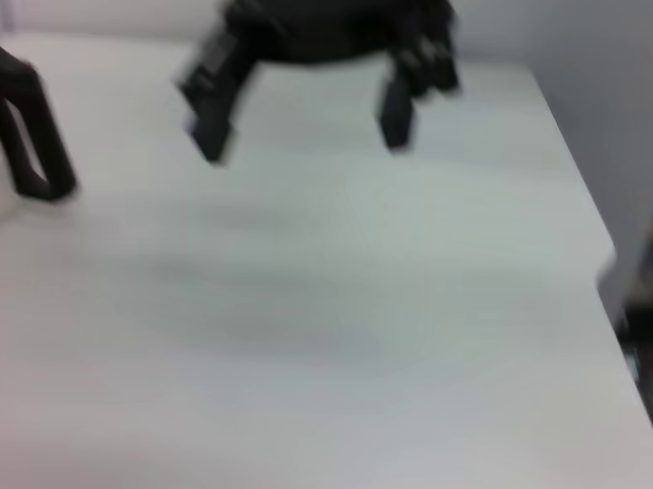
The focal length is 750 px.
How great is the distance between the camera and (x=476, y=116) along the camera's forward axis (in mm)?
697

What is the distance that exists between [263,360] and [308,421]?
1.99 inches

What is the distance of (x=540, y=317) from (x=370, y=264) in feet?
0.349

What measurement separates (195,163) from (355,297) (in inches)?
8.18

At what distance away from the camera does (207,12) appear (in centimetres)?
85.0

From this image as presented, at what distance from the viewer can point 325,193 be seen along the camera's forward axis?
555 mm

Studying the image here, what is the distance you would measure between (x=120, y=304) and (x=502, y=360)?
0.703ft

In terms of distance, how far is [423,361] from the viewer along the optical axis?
1.306 ft

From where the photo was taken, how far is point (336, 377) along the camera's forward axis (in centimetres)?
38.4

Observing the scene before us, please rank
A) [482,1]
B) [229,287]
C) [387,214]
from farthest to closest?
[482,1]
[387,214]
[229,287]

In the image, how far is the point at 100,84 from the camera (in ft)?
2.358

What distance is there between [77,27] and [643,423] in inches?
28.96

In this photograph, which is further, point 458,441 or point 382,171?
point 382,171

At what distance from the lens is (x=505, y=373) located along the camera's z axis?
391 mm

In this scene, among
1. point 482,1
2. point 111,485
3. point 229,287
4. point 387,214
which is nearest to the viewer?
point 111,485

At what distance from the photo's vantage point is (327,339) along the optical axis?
41.0 cm

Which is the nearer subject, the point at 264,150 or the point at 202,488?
the point at 202,488

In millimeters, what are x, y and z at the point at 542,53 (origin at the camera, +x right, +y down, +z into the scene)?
(241, -214, 859)

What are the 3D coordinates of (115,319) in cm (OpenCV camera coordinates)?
(-11.8, 4.2, 41.5)

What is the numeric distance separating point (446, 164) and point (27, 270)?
327mm

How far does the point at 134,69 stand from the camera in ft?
2.486

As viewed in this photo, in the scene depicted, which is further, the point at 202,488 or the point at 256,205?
the point at 256,205

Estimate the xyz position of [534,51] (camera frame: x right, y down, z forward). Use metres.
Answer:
(0.231, -0.216, 0.858)
